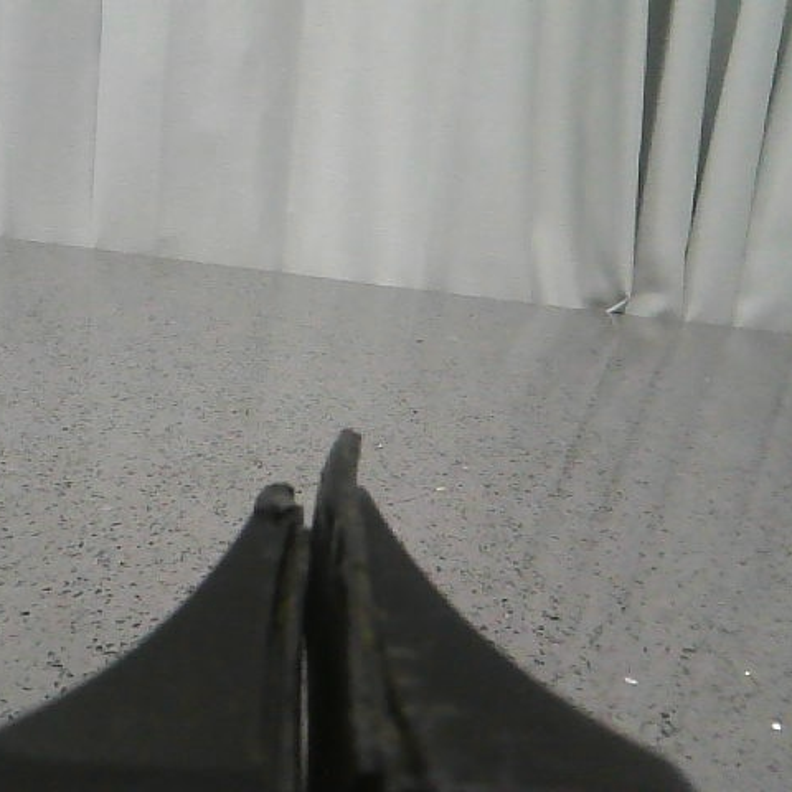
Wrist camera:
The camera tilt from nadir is 70 deg.
